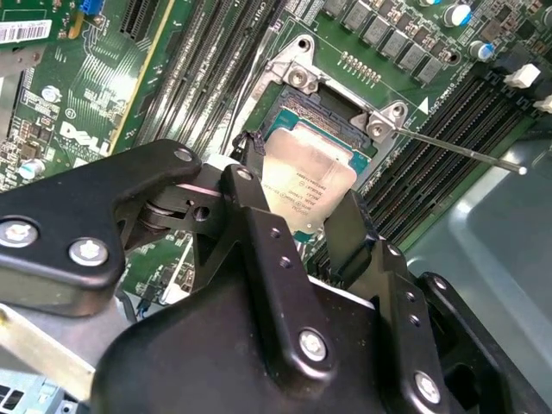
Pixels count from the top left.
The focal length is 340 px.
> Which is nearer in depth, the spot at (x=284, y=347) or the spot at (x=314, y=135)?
spot at (x=284, y=347)
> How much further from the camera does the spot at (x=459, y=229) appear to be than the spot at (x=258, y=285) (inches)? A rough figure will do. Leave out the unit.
4
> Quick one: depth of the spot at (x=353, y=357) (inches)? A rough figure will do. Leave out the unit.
3
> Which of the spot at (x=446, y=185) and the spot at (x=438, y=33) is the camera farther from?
spot at (x=446, y=185)
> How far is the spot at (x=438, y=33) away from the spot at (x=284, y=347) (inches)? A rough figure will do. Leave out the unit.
6
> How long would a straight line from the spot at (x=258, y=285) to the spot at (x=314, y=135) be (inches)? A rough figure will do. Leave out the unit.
3
